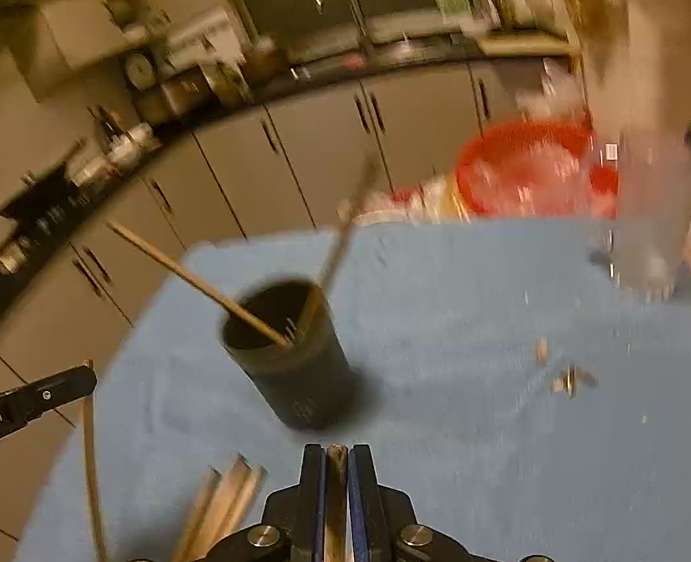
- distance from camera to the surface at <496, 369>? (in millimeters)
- Around 309 millimeters
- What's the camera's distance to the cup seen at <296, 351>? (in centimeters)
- Around 25.9 centimeters
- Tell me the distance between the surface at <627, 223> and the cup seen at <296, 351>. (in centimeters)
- Around 31.9 centimeters
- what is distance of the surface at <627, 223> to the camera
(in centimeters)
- Around 30.5 centimeters
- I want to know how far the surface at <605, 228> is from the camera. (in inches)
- Around 16.3 inches
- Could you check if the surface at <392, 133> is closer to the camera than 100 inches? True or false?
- True
